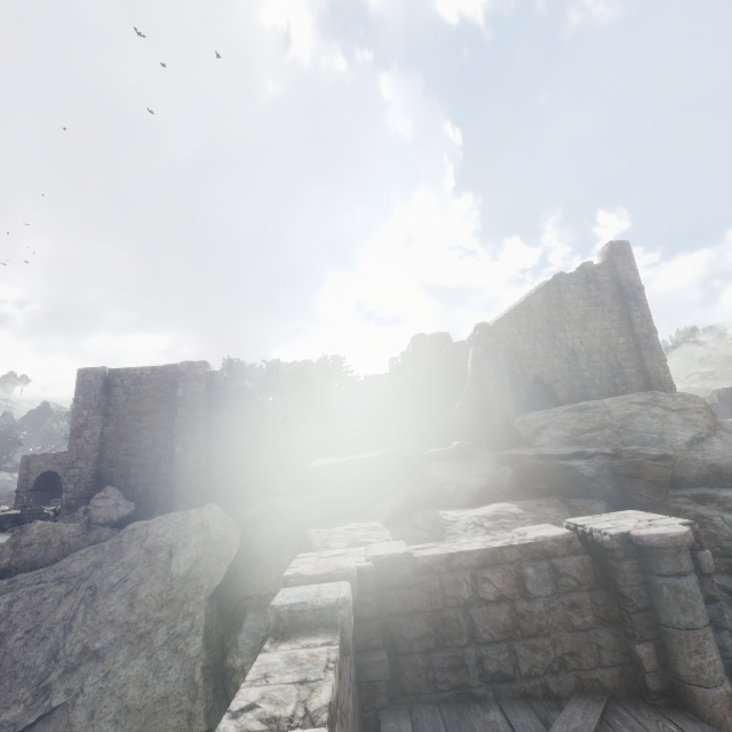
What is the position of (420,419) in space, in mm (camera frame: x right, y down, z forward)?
(3514, 3440, 23672)

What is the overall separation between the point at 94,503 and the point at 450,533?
13.7 meters

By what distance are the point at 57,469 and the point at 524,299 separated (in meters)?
39.8

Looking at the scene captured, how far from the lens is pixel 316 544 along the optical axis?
9.97 meters

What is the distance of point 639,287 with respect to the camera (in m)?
21.6

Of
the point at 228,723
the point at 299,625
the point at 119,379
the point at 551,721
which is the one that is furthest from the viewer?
the point at 119,379

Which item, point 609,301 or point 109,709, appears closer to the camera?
point 109,709

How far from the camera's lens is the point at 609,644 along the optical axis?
5.09m

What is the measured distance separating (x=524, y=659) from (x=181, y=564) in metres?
10.2

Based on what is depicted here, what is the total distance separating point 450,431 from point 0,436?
7949 centimetres

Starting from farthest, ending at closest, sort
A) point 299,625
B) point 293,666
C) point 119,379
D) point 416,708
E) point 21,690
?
point 119,379
point 21,690
point 416,708
point 299,625
point 293,666

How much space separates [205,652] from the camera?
9.59 metres

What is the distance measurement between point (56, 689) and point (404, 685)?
10.7m

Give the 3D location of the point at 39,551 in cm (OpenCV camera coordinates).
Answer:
(-1193, 679, 1338)

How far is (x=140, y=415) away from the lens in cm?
1731

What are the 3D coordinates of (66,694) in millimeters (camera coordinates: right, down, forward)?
(-7776, 8549, 9516)

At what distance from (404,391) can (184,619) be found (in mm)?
12319

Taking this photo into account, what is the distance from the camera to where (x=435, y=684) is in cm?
496

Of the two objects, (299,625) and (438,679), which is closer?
(299,625)

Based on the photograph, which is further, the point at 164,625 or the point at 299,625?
the point at 164,625

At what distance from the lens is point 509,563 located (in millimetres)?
5332

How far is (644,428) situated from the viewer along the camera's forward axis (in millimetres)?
14297

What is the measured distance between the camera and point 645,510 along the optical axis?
37.9 feet
